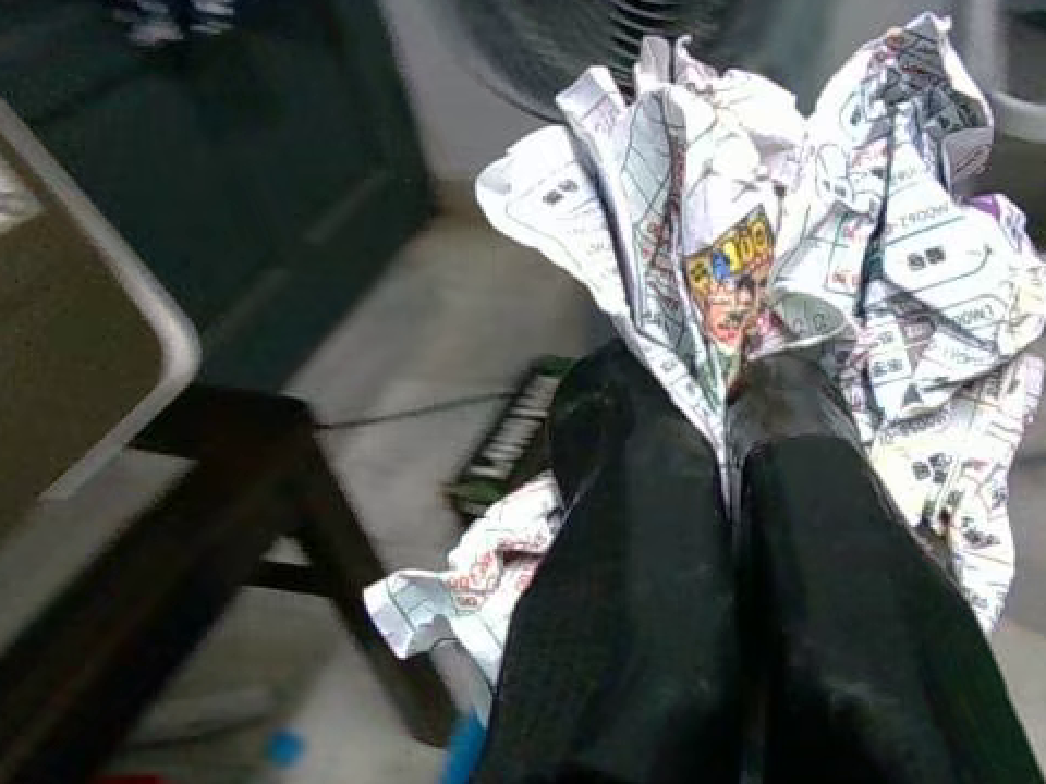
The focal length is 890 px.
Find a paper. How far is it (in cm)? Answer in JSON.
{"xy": [737, 227], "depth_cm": 9.3}
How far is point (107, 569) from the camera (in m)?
0.512
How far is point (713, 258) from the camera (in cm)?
9.1
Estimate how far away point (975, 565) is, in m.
0.109
